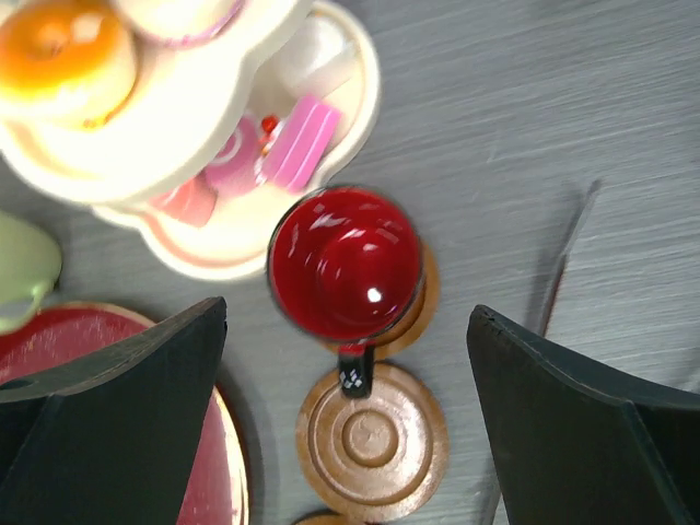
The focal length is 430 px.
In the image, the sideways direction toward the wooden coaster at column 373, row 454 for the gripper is right.
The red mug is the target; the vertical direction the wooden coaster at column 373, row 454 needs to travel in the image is up.
